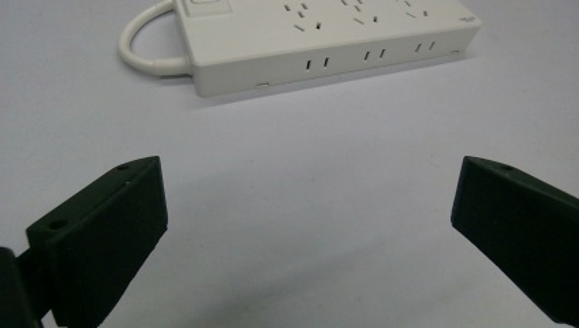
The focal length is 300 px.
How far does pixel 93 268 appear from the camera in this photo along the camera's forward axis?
0.202 feet

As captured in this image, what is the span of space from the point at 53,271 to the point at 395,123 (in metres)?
0.179

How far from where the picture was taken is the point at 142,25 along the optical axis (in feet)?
0.684

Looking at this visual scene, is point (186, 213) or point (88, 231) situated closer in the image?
point (88, 231)

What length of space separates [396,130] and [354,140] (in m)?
0.030

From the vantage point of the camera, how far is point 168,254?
0.429 feet

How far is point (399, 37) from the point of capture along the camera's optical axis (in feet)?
0.652

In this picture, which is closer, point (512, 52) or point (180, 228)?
point (180, 228)

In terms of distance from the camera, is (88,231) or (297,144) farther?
(297,144)

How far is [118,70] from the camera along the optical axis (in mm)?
184

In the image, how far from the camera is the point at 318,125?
18.0cm

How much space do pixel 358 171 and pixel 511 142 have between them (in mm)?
110

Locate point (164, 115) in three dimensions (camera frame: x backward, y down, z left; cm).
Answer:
(-17.0, -2.8, 7.2)

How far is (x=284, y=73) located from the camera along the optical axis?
0.188 metres

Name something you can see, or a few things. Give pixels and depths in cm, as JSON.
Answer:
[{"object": "power strip", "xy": [321, 41], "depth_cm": 18.5}]

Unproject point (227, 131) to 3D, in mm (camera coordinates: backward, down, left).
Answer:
(-170, -18, 36)

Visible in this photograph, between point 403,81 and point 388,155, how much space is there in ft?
0.226

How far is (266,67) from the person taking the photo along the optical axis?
0.589 ft
